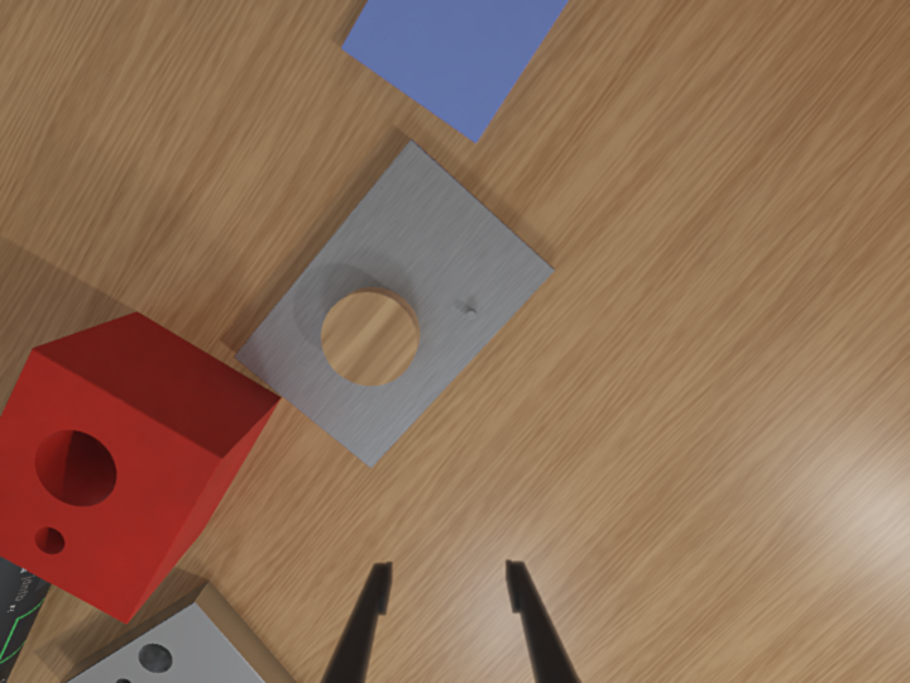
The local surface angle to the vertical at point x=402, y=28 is 90°.
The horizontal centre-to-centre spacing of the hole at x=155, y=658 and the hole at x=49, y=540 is 109 mm.
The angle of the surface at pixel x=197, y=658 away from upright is 90°.
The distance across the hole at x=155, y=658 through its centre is 20 mm.
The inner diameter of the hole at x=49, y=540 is 13 mm.
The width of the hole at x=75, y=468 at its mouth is 35 mm.
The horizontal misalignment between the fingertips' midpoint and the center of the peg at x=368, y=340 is 47 mm.
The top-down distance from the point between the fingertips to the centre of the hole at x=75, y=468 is 163 mm.
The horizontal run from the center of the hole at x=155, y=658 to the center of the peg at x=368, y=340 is 225 mm.
